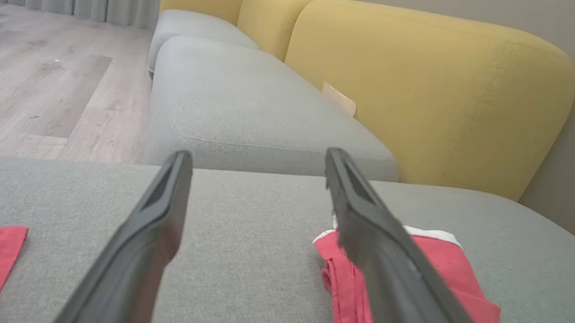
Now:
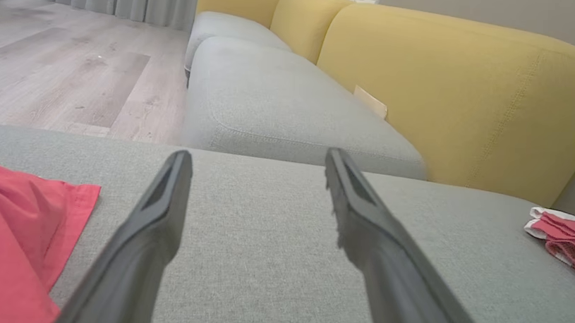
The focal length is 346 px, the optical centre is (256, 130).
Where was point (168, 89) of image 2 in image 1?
[132, 92]
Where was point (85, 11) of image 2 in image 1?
[41, 12]
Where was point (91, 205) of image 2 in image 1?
[14, 253]
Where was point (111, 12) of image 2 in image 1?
[69, 12]
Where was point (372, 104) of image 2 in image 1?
[341, 102]
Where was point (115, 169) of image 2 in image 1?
[51, 201]
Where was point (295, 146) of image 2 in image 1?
[262, 152]
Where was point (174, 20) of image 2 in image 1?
[137, 18]
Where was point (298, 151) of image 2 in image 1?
[266, 158]
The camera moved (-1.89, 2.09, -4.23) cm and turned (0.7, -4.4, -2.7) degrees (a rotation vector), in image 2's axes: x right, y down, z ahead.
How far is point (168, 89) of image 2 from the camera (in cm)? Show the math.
Match in image 1: (132, 92)
Lens distortion: small
Corrected for the turn = (132, 92) rotated by (-0.7, 4.4, 2.7) degrees = (163, 92)
Disparity in x = 163 − 168 = -5 px, too small to triangulate
Estimated depth ≈ 185.3 cm
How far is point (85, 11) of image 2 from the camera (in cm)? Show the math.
Match in image 1: (41, 12)
Lens distortion: small
Corrected for the turn = (41, 12) rotated by (-0.7, 4.4, 2.7) degrees = (82, 13)
Disparity in x = 82 − 85 = -3 px, too small to triangulate
Estimated depth ≈ 337.6 cm
